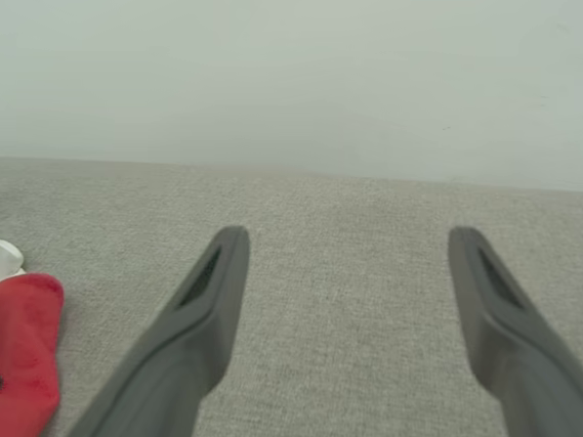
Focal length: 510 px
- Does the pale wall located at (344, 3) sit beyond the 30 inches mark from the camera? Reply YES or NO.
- NO
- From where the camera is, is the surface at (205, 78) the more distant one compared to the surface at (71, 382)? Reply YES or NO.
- YES
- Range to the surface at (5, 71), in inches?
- 27 inches
